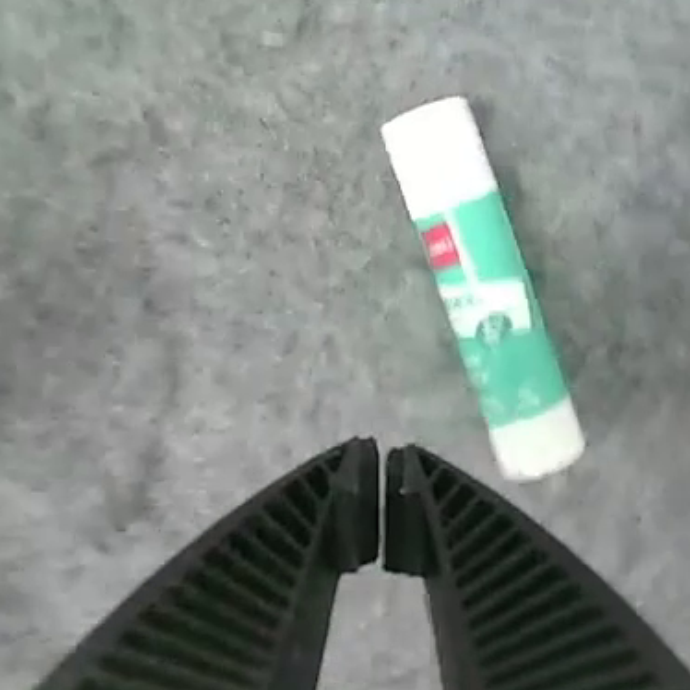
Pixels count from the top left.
The true width of the glue stick is 19 mm.
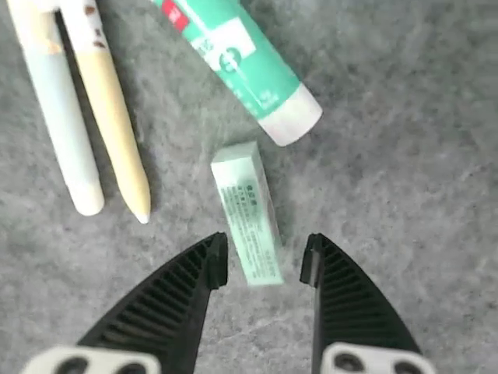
The true width of the eraser is 20 mm.
